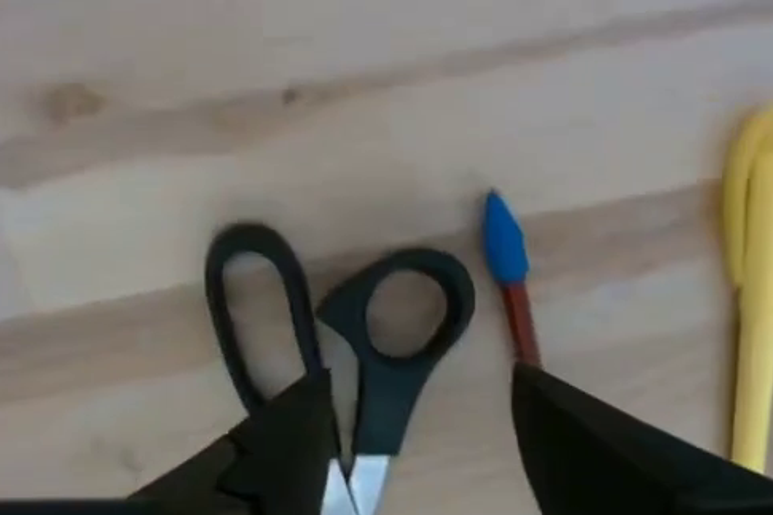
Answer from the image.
(1) Which horizontal direction does the small dark-handled scissors at [391, 375] take toward the pen at [764, 168] in this image, right or left?
[A] right
[B] left
Solution: A
(2) which way does the pen at [764, 168] move in the image to get to the small dark-handled scissors at [391, 375], up or down?
[A] down
[B] up
Solution: A
